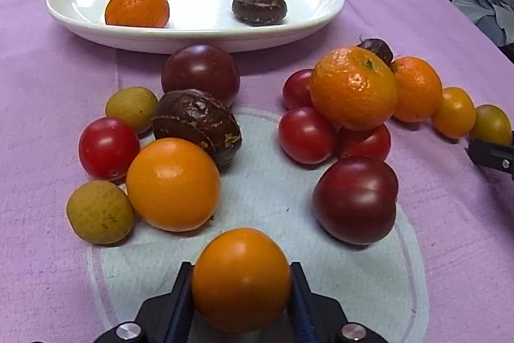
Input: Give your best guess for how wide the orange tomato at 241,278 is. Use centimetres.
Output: Looks like 3.4 cm.
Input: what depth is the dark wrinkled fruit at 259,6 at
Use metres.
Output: Roughly 0.204 m from the viewpoint.
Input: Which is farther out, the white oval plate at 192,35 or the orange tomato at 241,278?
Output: My answer is the white oval plate.
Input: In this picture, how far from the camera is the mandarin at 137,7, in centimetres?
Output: 16.9 cm.
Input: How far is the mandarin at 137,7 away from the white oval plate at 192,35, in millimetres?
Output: That's roughly 54 mm.
